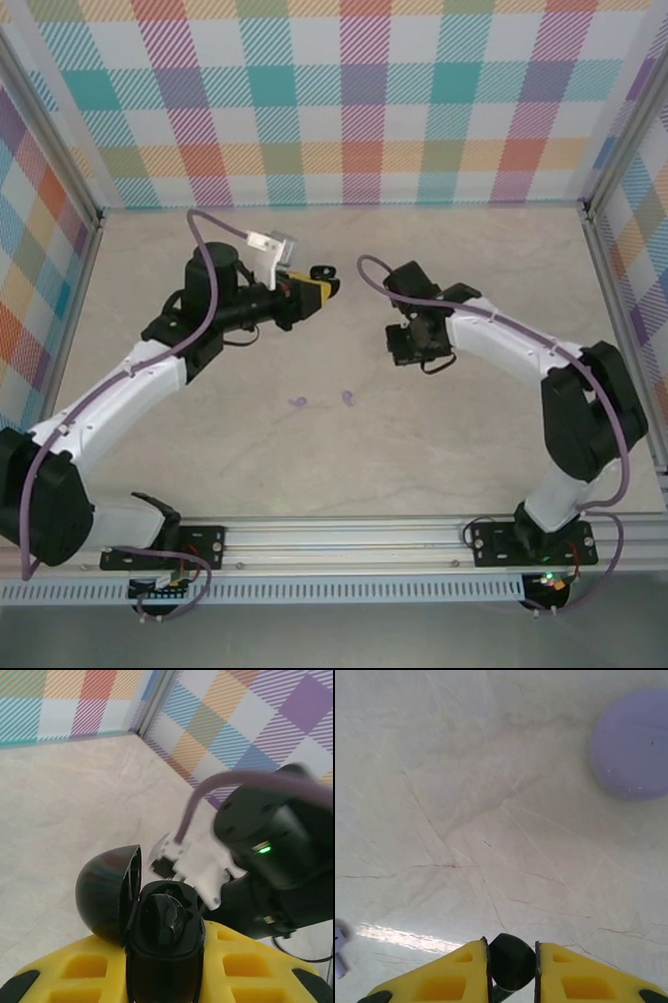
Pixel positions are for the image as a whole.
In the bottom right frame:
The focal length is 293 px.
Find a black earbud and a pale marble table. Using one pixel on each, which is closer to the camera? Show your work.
Black earbud: at (511, 957), depth ~ 8.5 cm
Pale marble table: at (498, 803), depth ~ 15.7 cm
Comparison: 8.5 < 15.7
Closer to the camera: black earbud
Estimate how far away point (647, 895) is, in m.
0.158
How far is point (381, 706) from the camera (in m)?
0.154
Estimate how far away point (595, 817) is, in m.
0.154
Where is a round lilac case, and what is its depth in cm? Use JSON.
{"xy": [646, 743], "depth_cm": 12.8}
